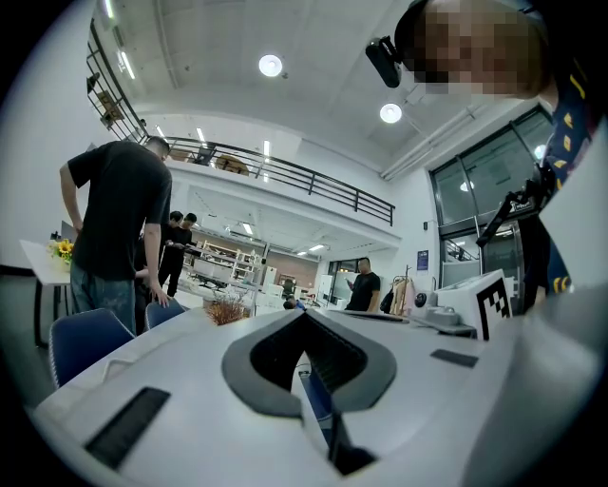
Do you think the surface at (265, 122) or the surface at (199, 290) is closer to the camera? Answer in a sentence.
I'd say the surface at (199, 290).
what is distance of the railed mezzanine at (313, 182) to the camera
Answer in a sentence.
I'd say 3.31 m.
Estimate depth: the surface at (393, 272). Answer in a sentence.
It's roughly 3.35 m from the lens.
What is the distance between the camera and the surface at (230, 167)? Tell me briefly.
Estimated at 3.09 m.
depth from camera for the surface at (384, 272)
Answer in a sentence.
The surface at (384, 272) sits about 3.66 m away.
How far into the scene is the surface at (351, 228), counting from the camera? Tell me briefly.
3.17 m, roughly.
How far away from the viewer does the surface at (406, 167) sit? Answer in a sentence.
That's 3.29 m.
